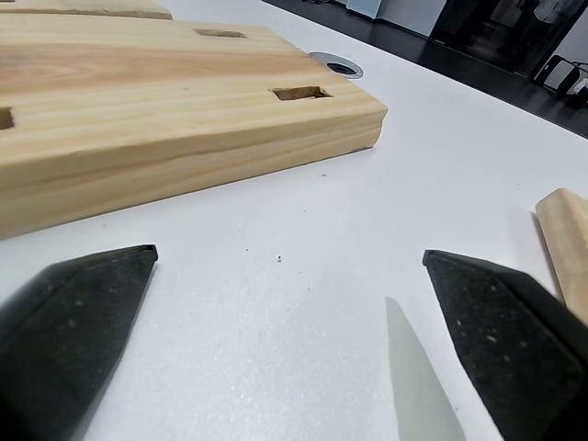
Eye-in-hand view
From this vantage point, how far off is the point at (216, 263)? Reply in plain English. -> The point at (216, 263) sits about 0.109 metres away.
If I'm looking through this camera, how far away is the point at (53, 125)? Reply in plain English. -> 0.098 metres.
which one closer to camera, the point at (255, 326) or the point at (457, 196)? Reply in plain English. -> Closer: the point at (255, 326)
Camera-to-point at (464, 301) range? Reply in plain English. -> It's roughly 0.076 metres from the lens.
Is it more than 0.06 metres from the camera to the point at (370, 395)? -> Yes.
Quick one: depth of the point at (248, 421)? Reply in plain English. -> 0.077 metres from the camera.
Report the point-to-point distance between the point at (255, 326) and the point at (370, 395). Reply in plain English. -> That's roughly 0.043 metres.
